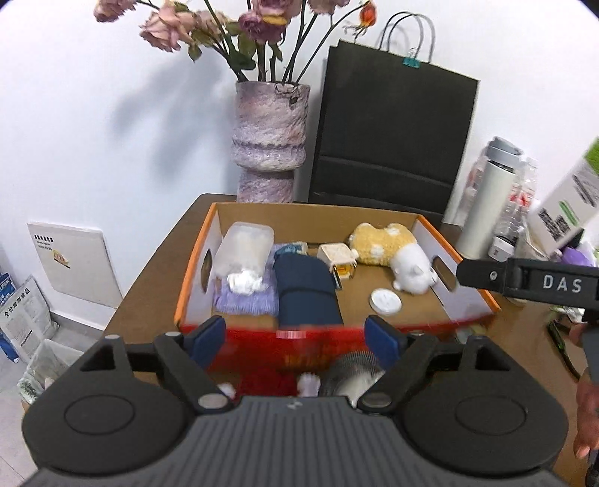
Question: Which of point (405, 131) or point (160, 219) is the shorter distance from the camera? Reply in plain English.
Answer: Closer: point (405, 131)

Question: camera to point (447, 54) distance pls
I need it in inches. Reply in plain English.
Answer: Roughly 16 in from the viewpoint.

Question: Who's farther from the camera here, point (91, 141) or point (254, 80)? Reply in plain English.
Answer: Point (91, 141) is the farther one.

